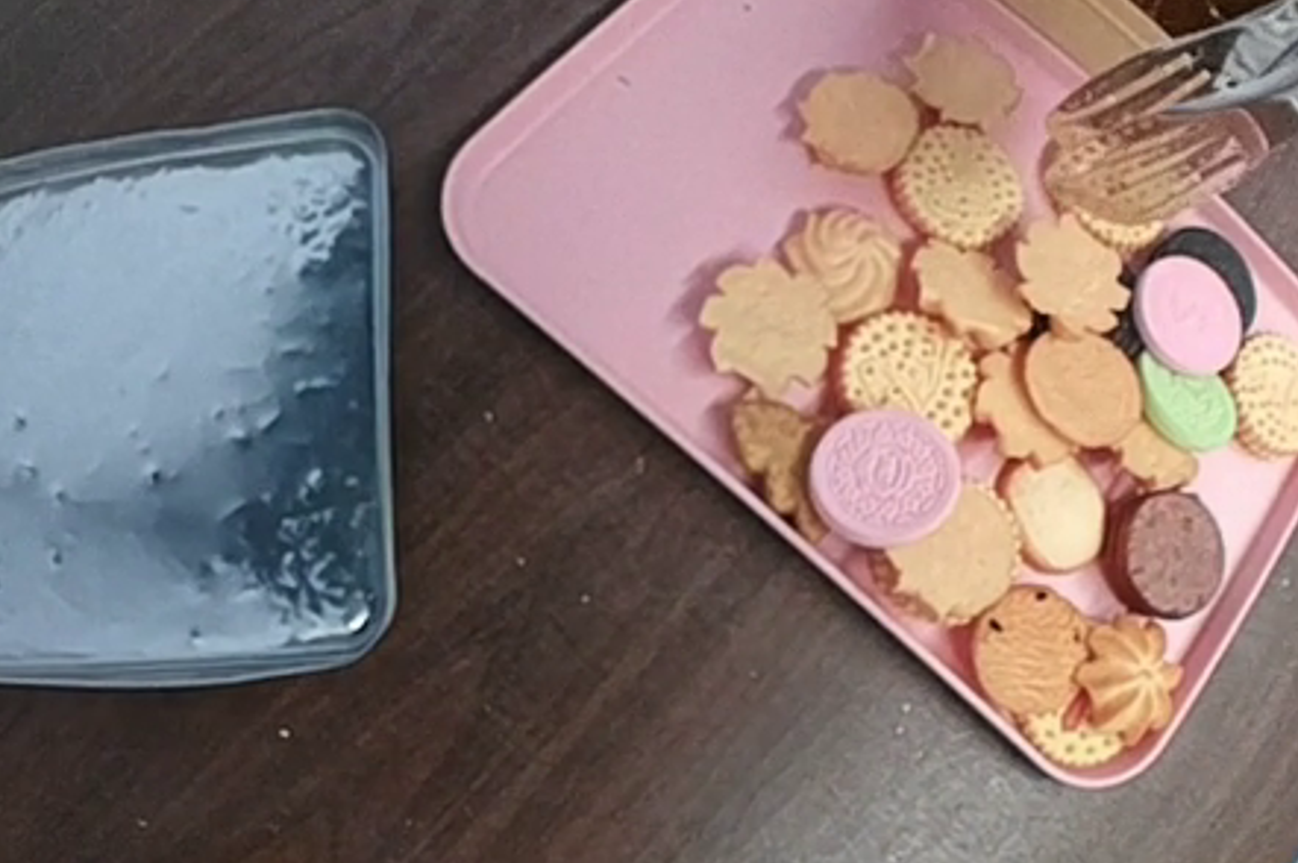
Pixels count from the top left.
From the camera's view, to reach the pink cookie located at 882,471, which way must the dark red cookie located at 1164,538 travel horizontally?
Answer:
left
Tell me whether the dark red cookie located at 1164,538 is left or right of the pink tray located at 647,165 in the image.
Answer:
right
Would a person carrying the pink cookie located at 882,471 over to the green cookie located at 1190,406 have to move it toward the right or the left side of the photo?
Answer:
right
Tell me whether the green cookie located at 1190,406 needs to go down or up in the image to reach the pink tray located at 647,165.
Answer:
up
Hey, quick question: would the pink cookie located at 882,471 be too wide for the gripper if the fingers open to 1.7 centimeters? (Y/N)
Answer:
Y
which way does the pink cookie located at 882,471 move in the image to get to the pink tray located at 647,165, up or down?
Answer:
up
